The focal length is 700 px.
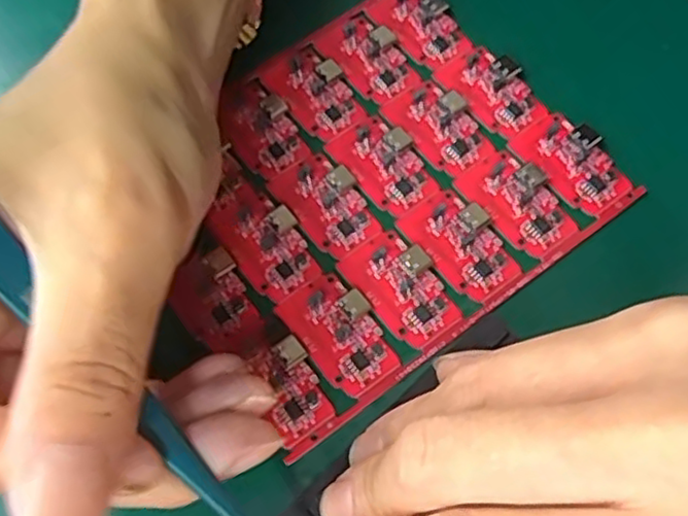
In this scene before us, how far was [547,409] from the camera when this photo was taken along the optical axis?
0.121m

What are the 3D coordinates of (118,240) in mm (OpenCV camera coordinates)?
(-42, -3, 134)

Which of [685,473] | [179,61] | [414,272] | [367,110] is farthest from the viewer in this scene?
[367,110]

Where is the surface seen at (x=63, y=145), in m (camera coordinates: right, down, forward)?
(-0.055, -0.022, 0.142)

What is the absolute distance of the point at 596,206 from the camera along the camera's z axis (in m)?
0.209

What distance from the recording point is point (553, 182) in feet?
0.700

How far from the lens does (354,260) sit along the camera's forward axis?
0.207 meters

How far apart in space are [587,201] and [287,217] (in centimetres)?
9.0

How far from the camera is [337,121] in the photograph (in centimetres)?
23.1

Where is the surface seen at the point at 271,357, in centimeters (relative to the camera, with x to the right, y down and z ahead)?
(-2.0, 2.8, 19.3)

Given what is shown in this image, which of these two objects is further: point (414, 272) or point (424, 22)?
point (424, 22)

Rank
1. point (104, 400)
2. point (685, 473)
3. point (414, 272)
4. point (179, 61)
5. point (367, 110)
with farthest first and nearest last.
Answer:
1. point (367, 110)
2. point (414, 272)
3. point (179, 61)
4. point (104, 400)
5. point (685, 473)

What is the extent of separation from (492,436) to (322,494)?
67mm

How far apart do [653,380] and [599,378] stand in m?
0.012

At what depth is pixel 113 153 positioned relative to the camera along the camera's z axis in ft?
0.467

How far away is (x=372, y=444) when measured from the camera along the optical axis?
0.171m

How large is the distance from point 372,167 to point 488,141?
0.037 m

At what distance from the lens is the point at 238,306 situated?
20.3 centimetres

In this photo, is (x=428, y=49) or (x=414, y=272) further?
(x=428, y=49)

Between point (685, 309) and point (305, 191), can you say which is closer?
point (685, 309)

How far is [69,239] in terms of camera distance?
0.136m

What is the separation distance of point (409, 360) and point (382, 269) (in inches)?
1.14
